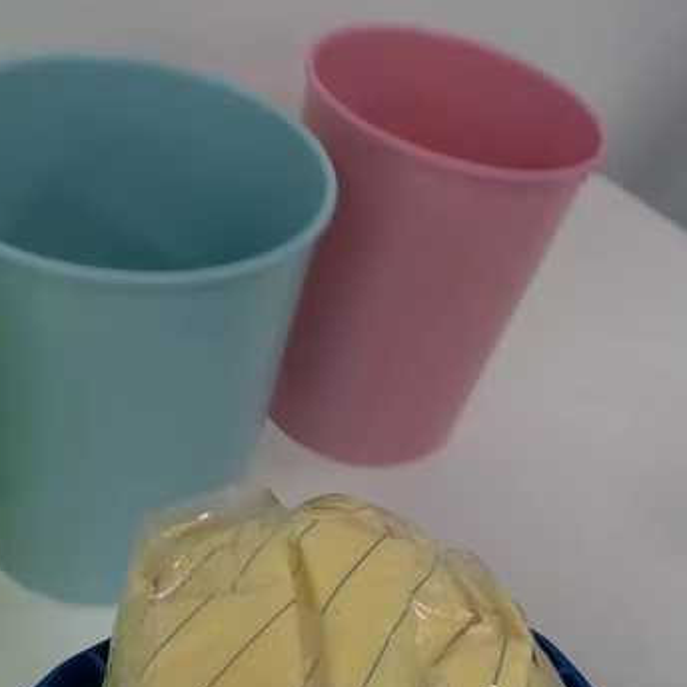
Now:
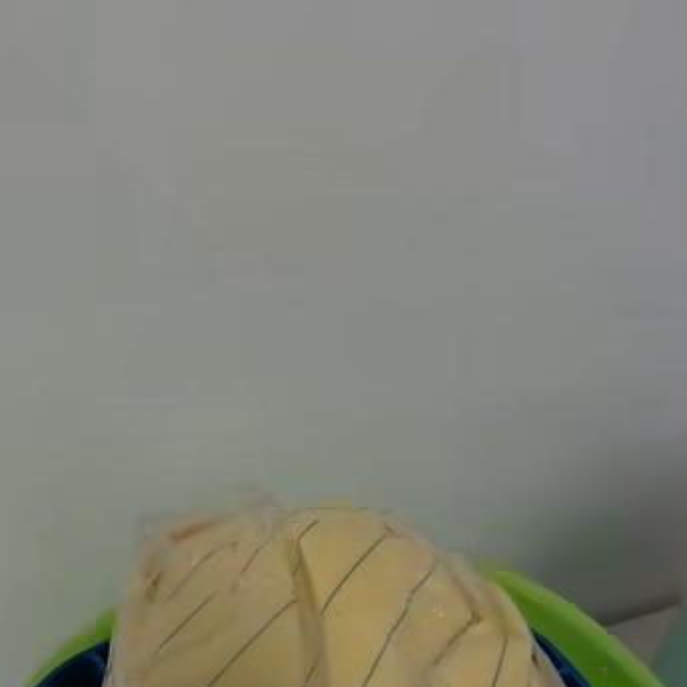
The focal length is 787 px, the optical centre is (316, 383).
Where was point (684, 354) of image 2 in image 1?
[2, 44]
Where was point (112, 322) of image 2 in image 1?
out of view
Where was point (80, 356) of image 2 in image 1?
out of view
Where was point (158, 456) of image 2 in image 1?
out of view
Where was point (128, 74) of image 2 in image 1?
out of view
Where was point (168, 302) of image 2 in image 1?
out of view
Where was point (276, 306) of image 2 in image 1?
out of view
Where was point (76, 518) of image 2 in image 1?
out of view
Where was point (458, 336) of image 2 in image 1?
out of view
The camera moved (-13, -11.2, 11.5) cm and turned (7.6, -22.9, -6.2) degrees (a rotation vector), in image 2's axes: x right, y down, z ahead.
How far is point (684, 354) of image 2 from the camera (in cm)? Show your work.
In image 1: (2, 44)
Lens distortion: small
Corrected for the turn = (2, 44) rotated by (-7.6, 22.9, 6.2) degrees = (366, 167)
Disparity in x = 366 - 684 = -318 px
Pixels from centre = 366 - 316 = 50 px
Depth = (focal length × move right - pixels from centre × move ahead) / disparity = (787 × (-13) - 50 × 11.5) / (-318) = (-10231 - 575) / (-318) = -10806 / (-318) = 34.0 cm
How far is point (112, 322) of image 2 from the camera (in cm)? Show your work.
In image 1: out of view, so can't triangulate
Depth ≈ 26.7 cm
